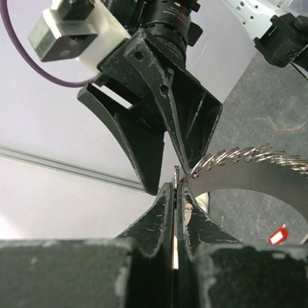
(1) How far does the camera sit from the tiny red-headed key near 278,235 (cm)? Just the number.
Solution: 51.3
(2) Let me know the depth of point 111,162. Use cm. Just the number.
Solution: 110.1
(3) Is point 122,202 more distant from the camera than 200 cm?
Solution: no
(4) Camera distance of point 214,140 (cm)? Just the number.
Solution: 87.0
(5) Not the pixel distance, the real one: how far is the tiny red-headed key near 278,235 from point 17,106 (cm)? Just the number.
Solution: 85.2
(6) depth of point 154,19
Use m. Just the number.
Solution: 0.290
